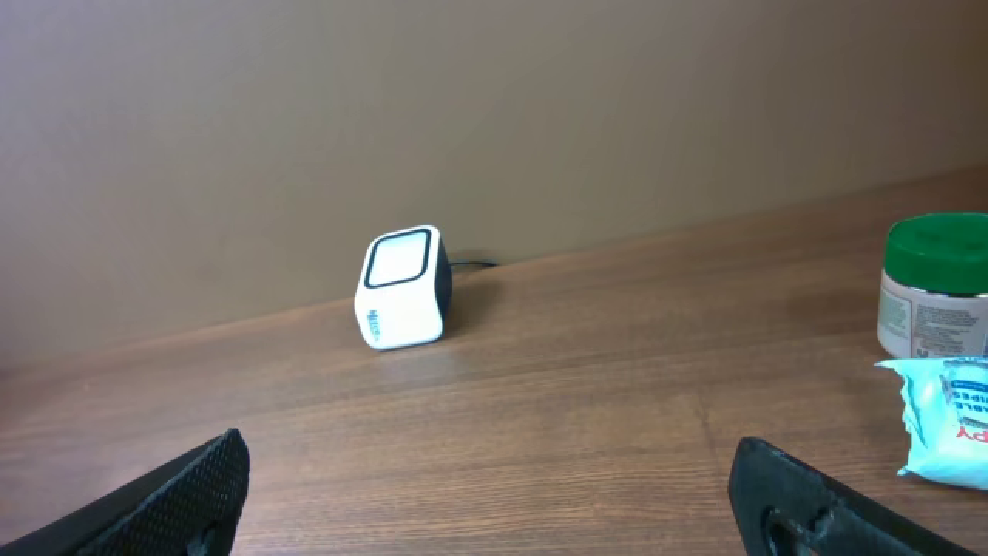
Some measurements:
1. From the tips of the fingers, how far forward along the approach axis is the packet (centimetres)?
About 14.3 cm
2. To grab the packet, do I steer left or right?
Right
